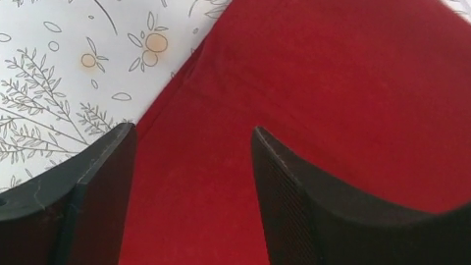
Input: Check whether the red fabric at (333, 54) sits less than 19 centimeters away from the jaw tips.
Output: yes
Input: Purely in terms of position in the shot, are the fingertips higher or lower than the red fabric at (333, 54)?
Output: lower
